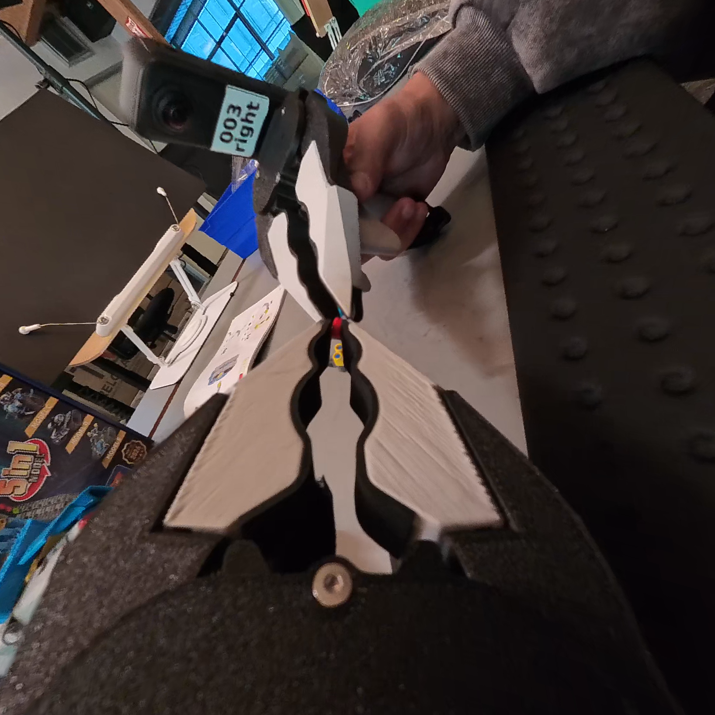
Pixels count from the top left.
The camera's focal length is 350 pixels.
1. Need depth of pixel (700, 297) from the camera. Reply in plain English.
The distance from the camera to pixel (700, 297) is 12.6 cm.
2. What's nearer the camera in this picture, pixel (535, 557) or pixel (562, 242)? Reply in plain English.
Weighing pixel (535, 557) against pixel (562, 242) for camera distance, the nearer is pixel (535, 557).
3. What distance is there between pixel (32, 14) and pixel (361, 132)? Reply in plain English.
A string stretched from pixel (32, 14) to pixel (361, 132) would measure 582.5 cm.
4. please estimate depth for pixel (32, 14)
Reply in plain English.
Looking through the camera, pixel (32, 14) is about 344.5 cm away.
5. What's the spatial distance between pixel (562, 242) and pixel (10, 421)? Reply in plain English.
A string stretched from pixel (562, 242) to pixel (10, 421) would measure 50.8 cm.
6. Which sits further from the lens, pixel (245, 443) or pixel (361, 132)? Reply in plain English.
Of pixel (361, 132) and pixel (245, 443), the one sitting further away is pixel (361, 132).
